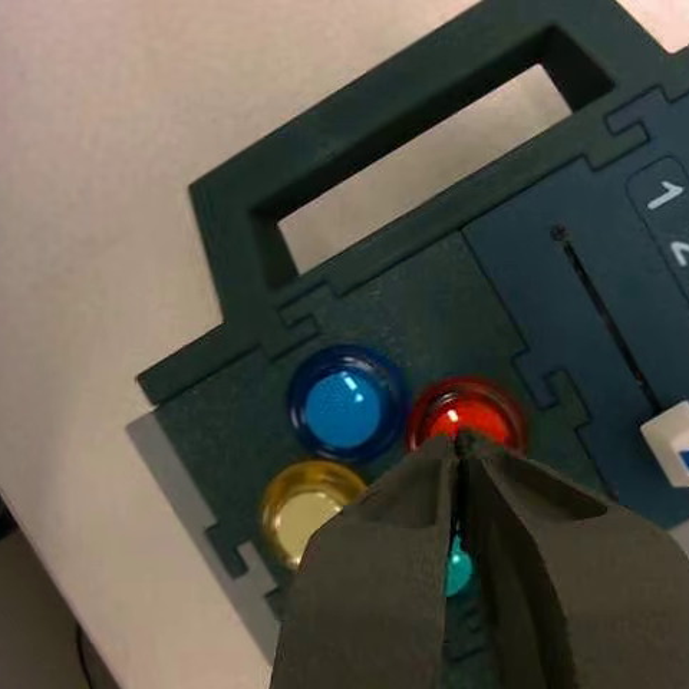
Operator: Would lifting the red button at (x=462, y=402) straight up in the picture leave it on the right side of the image? Return JSON.
Robot: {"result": "yes"}
Operator: Asked which side of the blue button at (x=345, y=398) the red button at (x=462, y=402) is on, which answer would be the truth, right or left? Return JSON.
Robot: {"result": "right"}
